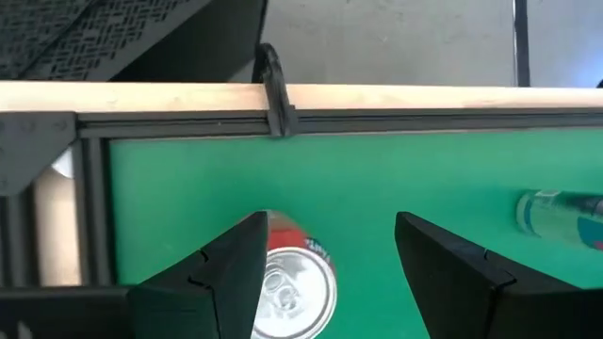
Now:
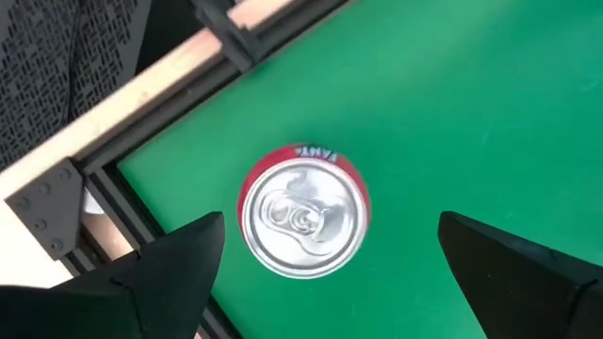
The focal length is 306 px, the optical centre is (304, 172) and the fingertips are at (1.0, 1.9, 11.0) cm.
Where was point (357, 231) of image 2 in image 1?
[318, 324]
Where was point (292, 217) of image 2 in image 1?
[279, 292]
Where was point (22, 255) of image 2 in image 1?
out of view
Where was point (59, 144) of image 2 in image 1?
[65, 93]
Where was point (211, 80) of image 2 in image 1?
[243, 126]
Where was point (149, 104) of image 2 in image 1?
[178, 113]
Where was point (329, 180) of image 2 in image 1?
[318, 276]
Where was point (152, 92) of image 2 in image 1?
[185, 105]
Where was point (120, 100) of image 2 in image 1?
[148, 91]
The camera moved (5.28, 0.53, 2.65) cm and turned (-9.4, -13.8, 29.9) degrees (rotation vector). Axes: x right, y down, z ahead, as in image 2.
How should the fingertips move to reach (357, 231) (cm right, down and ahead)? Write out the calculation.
Match in image 1: (318, 324)
Lens distortion: small
With the camera's turn undone = (318, 324) rotated by (9.4, 13.8, -29.9) degrees = (451, 230)
Parallax in x = 451 - 357 = 94 px
Pixels from centre = 451 - 304 = 147 px
Depth = (focal length * move right - pixels from centre * move ahead) / parallax = (306 * 5.28 - 147 * 2.65) / 94 = (1615.68 - 389.55) / 94 = 1226.13 / 94 = 13.0 cm
Right of the camera = (x - centre x) * depth / focal length = (357 - 304) * 13.0 / 306 = 2.3 cm
Down from the camera = (y - centre y) * depth / focal length = (231 - 172) * 13.0 / 306 = 2.5 cm
From the fingertips = (right, down, depth) - fingertips = (2.3, 2.5, 13.0) - (1.0, 1.9, 11.0) = (1.3, 0.6, 2.0) cm
Between the fingers? no
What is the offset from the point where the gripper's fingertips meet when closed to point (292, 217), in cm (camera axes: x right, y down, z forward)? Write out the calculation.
Match in image 1: (279, 292)
Lens distortion: small
With the camera's turn undone = (279, 292) rotated by (9.4, 13.8, -29.9) degrees = (399, 220)
Parallax in x = 399 - 292 = 107 px
Pixels from centre = 399 - 304 = 95 px
Depth = (focal length * move right - pixels from centre * move ahead) / parallax = (306 * 5.28 - 95 * 2.65) / 107 = (1615.68 - 251.75) / 107 = 1363.93 / 107 = 12.7 cm
Right of the camera = (x - centre x) * depth / focal length = (292 - 304) * 12.7 / 306 = -0.5 cm
Down from the camera = (y - centre y) * depth / focal length = (217 - 172) * 12.7 / 306 = 1.9 cm
From the fingertips = (right, down, depth) - fingertips = (-0.5, 1.9, 12.7) - (1.0, 1.9, 11.0) = (-1.5, 0.0, 1.7) cm
Between the fingers? no
